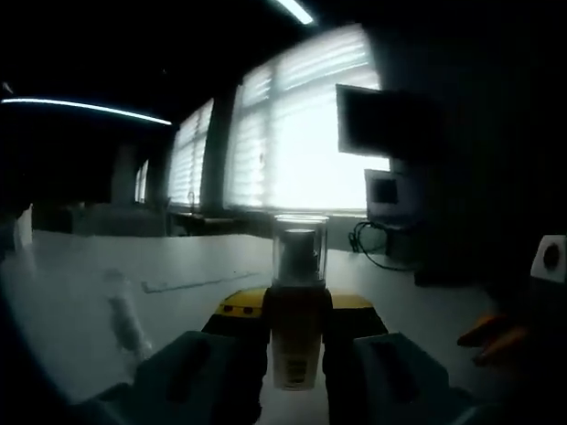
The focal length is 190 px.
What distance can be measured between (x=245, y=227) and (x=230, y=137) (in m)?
1.09

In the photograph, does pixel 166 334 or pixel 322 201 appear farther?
pixel 322 201

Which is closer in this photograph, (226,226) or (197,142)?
(226,226)

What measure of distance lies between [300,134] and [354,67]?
77.6 cm

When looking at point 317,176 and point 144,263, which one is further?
point 317,176

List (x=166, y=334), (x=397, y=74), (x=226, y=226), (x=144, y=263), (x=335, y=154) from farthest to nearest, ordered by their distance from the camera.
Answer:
(x=226, y=226) > (x=335, y=154) > (x=397, y=74) > (x=144, y=263) > (x=166, y=334)

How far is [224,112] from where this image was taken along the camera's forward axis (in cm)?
225.9

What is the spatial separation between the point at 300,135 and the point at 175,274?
4.667ft

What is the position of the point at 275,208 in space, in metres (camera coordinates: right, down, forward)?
(-0.066, -0.031, 1.646)

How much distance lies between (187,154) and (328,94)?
2.46 m

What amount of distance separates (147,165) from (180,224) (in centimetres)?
306.9

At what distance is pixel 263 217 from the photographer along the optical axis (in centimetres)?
171.8

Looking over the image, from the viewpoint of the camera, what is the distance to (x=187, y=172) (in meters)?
2.75

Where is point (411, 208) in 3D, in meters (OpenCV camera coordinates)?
(0.602, -0.013, 0.781)

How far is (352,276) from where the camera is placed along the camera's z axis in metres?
0.47

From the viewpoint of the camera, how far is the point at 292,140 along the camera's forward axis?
157.0cm

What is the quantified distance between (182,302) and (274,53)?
254.7 centimetres

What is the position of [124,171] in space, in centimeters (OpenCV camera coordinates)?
(-347.2, -85.9, 314.3)

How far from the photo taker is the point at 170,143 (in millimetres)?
3451

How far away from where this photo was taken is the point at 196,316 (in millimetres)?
238

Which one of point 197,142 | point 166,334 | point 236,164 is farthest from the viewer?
point 197,142

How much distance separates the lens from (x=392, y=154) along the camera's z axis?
30.25 inches

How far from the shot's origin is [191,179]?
8.696ft
